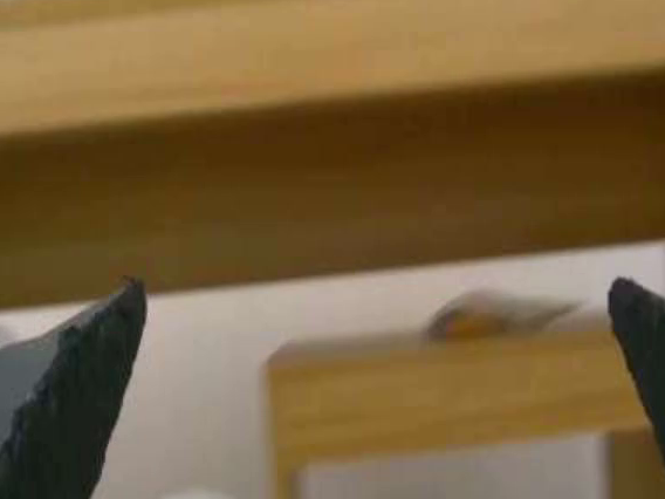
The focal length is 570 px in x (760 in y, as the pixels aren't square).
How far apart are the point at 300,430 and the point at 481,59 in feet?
1.135

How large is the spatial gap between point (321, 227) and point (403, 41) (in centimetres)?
34.4

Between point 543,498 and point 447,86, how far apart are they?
0.909 meters

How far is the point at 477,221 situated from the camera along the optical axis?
2.809 ft

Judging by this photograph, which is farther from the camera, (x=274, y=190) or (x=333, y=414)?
(x=274, y=190)

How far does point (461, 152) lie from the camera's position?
858 mm

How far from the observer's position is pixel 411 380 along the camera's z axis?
0.631 m

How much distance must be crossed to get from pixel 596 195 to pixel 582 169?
3.7 centimetres

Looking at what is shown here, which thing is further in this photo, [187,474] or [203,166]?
[187,474]

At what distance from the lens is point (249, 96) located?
53.2 cm

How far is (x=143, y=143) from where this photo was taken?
2.772 ft

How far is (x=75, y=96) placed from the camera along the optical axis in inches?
20.86

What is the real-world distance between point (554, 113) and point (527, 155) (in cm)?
6.2

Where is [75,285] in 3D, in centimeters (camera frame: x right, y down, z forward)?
(-38.3, 4.0, 84.4)

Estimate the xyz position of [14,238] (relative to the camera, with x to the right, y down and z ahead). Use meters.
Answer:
(-0.472, -0.012, 0.844)

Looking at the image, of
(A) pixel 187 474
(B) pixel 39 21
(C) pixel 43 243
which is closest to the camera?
(B) pixel 39 21

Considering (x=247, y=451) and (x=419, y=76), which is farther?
(x=247, y=451)

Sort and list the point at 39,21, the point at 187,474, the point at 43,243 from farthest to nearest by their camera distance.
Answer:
1. the point at 187,474
2. the point at 43,243
3. the point at 39,21

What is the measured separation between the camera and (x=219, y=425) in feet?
3.671

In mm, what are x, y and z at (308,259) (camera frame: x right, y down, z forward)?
(-34, 11, 850)

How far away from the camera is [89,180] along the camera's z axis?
2.777 ft

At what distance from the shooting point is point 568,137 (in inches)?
33.99

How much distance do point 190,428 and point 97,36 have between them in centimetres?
71.7
